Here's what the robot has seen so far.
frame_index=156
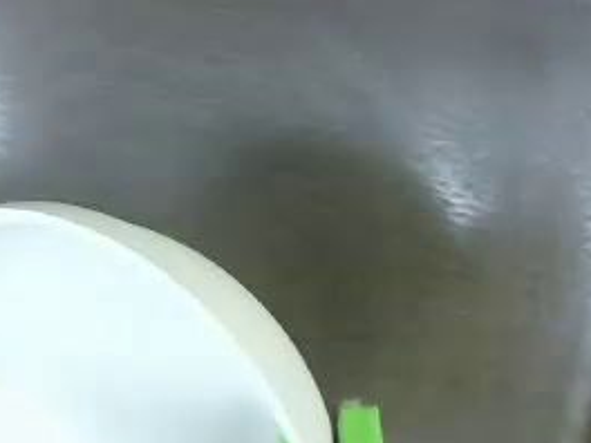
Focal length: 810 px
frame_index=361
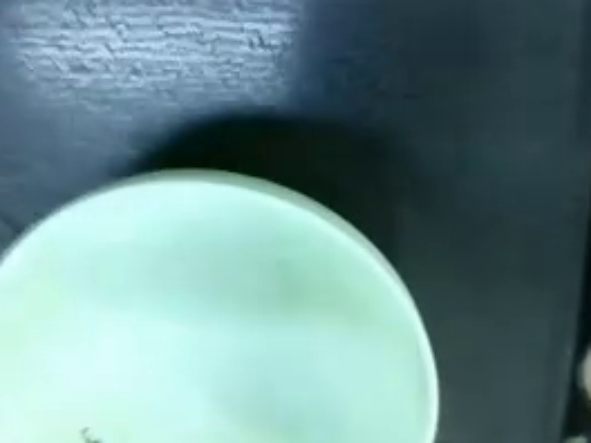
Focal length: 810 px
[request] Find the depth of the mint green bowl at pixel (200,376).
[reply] 196 millimeters
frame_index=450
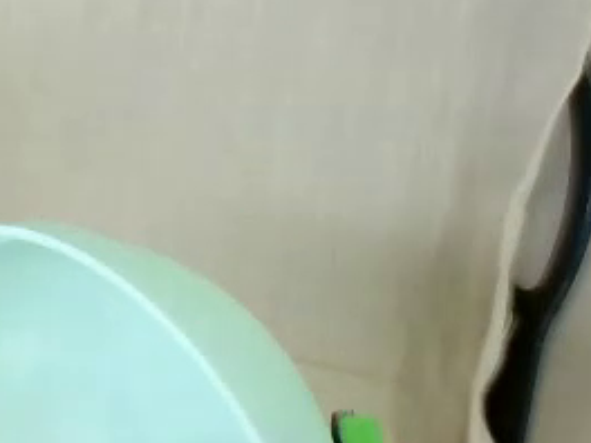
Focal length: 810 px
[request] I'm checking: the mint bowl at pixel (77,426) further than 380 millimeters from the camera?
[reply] no
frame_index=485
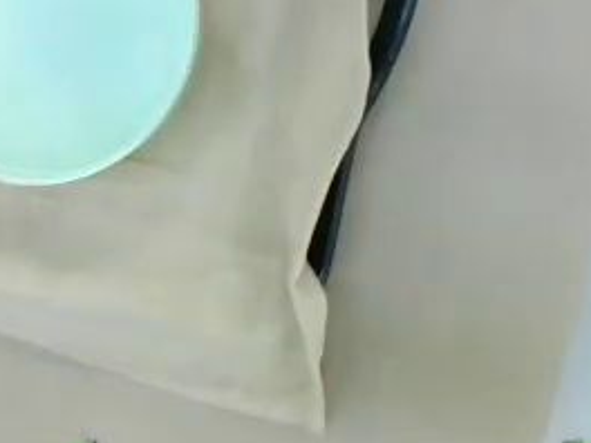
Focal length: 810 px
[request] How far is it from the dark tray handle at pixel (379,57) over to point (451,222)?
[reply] 76 millimeters
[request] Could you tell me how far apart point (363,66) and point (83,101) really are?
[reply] 105 millimeters
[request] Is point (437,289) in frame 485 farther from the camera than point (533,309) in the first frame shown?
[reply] yes
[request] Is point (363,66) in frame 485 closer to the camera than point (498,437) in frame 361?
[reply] no
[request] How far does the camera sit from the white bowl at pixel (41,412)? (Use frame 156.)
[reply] 172 millimeters
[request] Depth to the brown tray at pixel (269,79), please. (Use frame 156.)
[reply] 297 millimeters
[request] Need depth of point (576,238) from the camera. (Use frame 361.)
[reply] 224 millimeters
